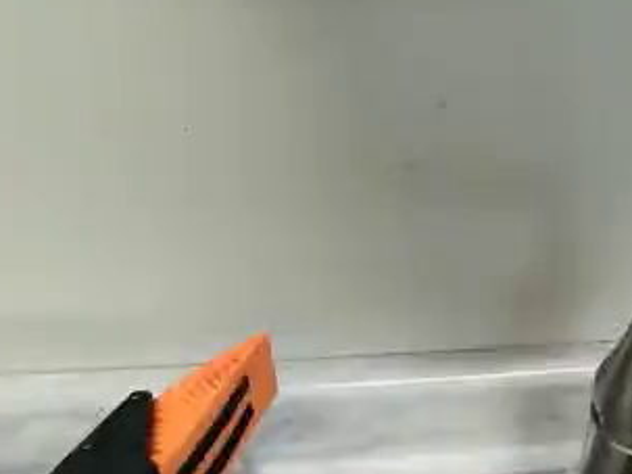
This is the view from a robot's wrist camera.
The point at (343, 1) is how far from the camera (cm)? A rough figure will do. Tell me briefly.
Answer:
Measured from the camera, the point at (343, 1) is 24 centimeters away.
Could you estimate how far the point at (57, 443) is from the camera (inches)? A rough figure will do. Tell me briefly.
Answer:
The camera sees the point at (57, 443) at a depth of 18 inches.
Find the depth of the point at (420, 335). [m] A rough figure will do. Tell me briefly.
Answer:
The distance between the lens and the point at (420, 335) is 0.37 meters.
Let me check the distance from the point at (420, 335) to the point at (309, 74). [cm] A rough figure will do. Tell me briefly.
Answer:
The Euclidean distance from the point at (420, 335) to the point at (309, 74) measures 21 centimeters.
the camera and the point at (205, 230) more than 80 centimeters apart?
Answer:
no
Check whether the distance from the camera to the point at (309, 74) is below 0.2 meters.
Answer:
no
